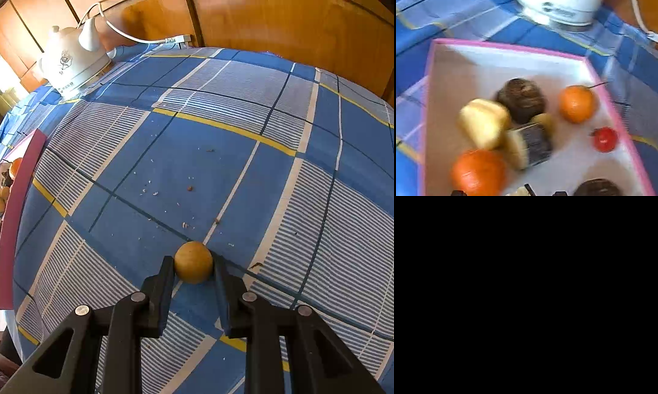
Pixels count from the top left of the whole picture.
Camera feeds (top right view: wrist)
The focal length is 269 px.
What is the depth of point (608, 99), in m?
0.28
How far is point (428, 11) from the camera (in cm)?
36.2
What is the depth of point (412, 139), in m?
0.22
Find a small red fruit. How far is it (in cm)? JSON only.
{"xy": [605, 139], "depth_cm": 25.1}
